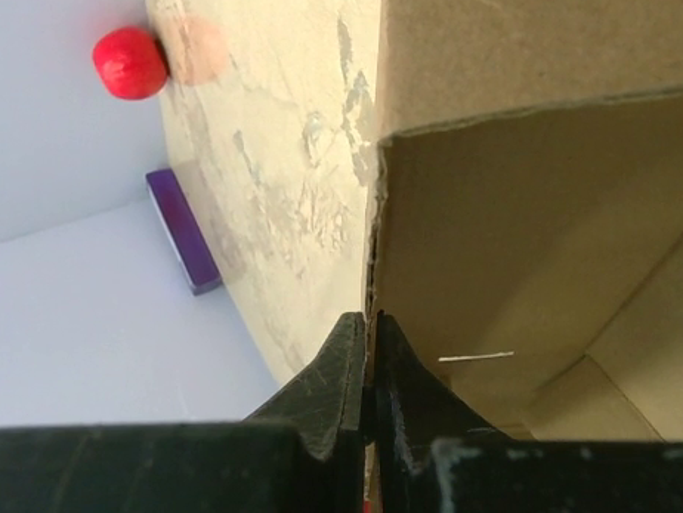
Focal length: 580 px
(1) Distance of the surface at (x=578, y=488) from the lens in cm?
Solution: 3.1 cm
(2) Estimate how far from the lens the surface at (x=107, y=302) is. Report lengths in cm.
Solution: 84.6 cm
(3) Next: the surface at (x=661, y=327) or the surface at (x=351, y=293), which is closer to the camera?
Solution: The surface at (x=661, y=327)
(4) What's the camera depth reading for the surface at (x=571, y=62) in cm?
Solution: 8.0 cm
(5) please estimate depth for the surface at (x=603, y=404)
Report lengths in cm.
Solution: 23.4 cm
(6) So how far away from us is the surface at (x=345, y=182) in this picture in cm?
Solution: 36.6 cm
